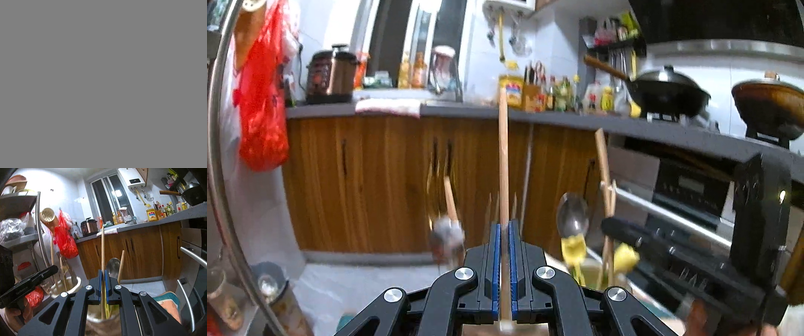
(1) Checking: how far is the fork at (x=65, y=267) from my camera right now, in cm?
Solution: 19.1 cm
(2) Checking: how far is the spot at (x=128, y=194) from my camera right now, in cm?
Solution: 125.2 cm
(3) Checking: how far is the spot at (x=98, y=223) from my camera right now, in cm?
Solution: 160.2 cm
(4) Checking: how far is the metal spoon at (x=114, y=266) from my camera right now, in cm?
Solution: 15.7 cm
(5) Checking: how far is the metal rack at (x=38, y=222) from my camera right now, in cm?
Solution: 39.9 cm
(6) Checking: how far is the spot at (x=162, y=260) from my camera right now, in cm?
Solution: 77.3 cm
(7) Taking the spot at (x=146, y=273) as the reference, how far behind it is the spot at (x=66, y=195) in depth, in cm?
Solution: 15.8 cm
